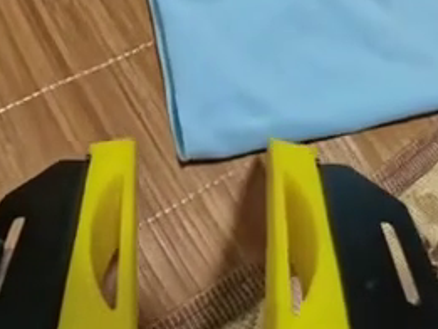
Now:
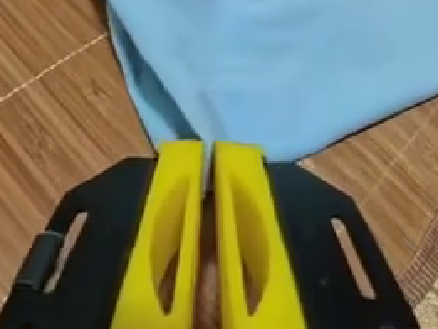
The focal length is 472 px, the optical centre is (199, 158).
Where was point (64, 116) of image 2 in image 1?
out of view
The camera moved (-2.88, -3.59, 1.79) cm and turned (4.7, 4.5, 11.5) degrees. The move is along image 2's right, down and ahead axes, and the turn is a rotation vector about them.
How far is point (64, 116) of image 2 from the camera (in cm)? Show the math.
Same point in image 1: out of view, so can't triangulate
Depth by eye ≈ 19.7 cm
